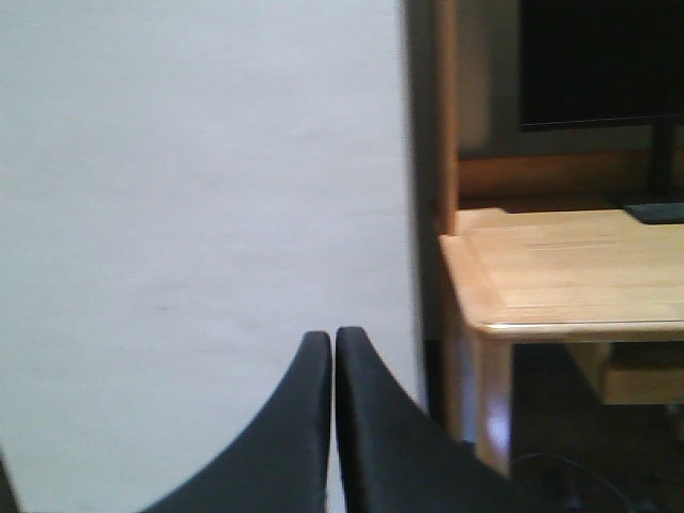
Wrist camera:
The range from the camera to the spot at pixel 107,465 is 44.4 in.
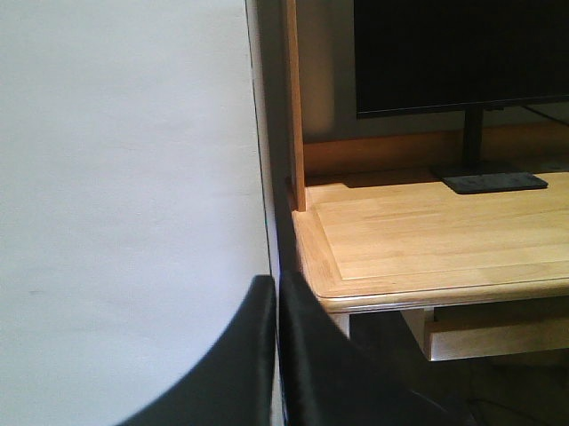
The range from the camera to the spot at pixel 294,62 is 27.9 in.
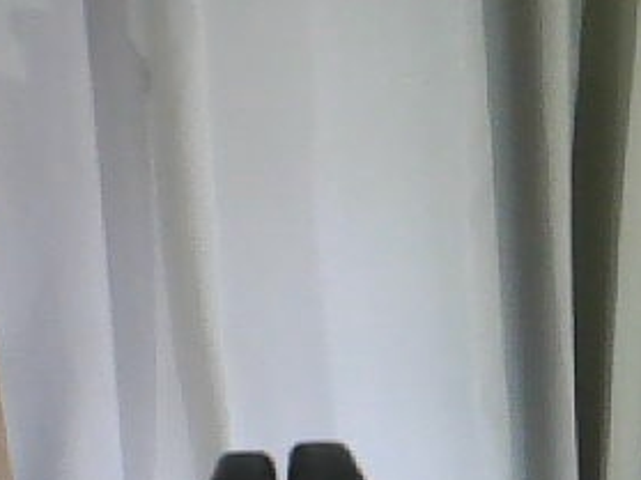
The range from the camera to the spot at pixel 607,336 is 40.7 in.
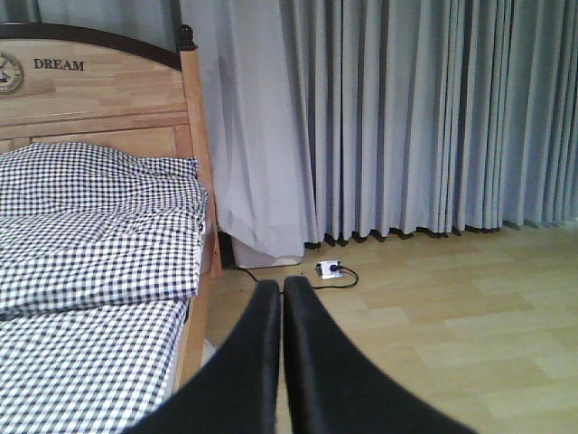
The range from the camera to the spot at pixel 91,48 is 69.8 in.
